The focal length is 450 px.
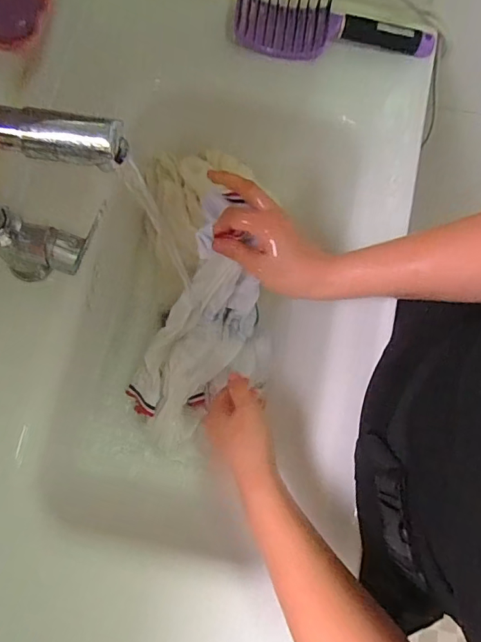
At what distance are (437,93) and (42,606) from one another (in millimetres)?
854

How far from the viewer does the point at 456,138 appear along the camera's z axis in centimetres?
77.7

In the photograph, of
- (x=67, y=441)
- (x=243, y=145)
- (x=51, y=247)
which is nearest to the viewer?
(x=51, y=247)

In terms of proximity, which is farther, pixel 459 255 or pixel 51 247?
pixel 51 247

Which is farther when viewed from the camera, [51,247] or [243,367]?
[243,367]

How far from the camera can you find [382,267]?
16.59 inches

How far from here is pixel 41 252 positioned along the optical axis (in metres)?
0.437

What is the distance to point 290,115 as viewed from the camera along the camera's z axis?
583 millimetres

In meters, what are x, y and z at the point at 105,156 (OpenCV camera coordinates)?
(-0.081, -0.096, 0.268)

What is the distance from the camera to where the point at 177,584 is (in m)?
0.454

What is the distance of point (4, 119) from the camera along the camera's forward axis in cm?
26.0

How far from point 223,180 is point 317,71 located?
9.22 inches

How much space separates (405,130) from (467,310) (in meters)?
0.265

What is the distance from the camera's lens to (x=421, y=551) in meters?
0.350

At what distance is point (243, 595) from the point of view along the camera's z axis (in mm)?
451

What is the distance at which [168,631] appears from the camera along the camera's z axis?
431mm

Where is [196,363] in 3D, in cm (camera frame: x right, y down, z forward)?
(-5.5, 5.4, 54.3)

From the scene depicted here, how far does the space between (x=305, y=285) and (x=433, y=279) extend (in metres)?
0.112

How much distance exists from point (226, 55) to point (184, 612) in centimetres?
64.7

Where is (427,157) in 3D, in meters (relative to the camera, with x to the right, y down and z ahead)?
(0.322, -0.280, 0.815)

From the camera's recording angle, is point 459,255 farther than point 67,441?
No

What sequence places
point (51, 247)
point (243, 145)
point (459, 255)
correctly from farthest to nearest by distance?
point (243, 145)
point (51, 247)
point (459, 255)

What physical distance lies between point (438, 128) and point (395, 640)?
738 mm
